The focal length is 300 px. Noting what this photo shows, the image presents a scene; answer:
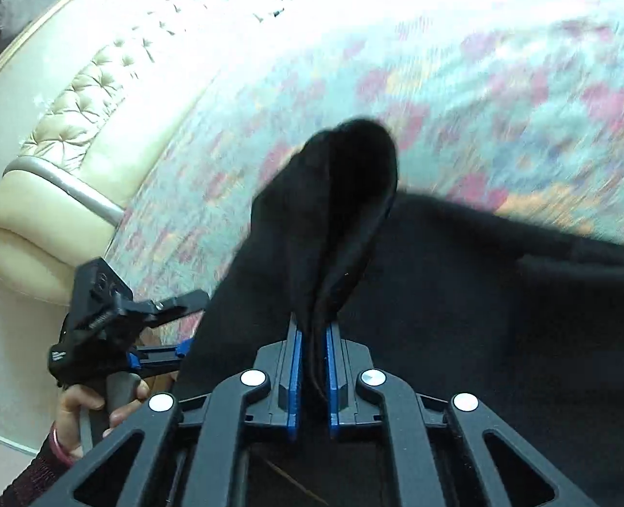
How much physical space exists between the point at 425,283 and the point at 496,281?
4.8 centimetres

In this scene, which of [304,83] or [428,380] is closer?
[428,380]

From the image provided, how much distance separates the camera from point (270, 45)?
2.824 ft

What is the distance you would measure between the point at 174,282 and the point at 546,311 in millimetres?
511

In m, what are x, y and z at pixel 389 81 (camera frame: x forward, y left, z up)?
(0.347, -0.105, 0.234)

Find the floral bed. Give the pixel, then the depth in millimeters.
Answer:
[532,92], 202 millimeters

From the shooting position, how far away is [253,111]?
23.81 inches

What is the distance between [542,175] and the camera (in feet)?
0.57

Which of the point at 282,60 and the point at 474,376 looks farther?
the point at 282,60

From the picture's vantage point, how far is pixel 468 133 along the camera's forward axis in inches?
9.21

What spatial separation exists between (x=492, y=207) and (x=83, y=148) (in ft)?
3.96

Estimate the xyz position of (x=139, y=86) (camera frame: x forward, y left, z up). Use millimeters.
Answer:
(914, 701, 667)

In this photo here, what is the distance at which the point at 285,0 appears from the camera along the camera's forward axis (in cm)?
126.3

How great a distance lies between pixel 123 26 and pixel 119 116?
0.54 m

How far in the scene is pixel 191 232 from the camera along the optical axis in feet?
1.70

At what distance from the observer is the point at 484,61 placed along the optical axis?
25.5 centimetres

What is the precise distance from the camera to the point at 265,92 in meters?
0.62

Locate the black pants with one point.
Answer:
(353, 204)

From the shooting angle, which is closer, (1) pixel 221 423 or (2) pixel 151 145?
(1) pixel 221 423
